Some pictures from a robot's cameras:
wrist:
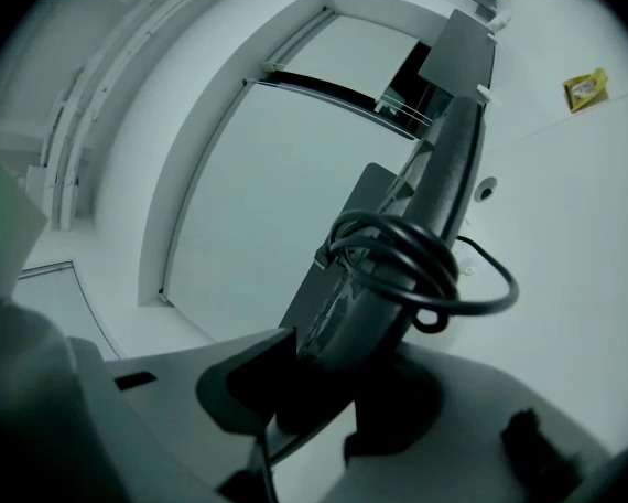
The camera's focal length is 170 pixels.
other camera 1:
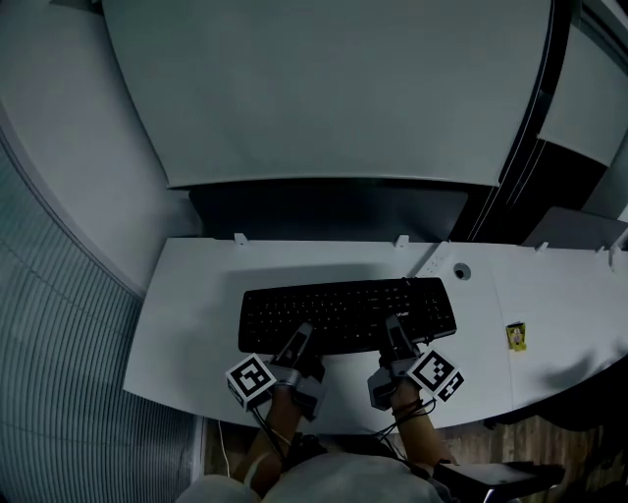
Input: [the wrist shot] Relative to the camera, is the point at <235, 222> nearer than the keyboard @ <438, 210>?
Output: no
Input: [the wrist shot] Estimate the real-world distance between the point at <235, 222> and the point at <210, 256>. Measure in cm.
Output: 21.3 centimeters
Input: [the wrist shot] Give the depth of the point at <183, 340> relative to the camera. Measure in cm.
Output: 70.4 centimeters
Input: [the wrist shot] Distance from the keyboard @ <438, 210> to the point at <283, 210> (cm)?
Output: 60.1 centimeters
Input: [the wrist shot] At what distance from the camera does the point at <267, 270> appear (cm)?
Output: 66.2 centimeters
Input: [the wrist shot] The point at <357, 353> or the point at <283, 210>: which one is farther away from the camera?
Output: the point at <283, 210>
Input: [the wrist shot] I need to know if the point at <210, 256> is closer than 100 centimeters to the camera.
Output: yes
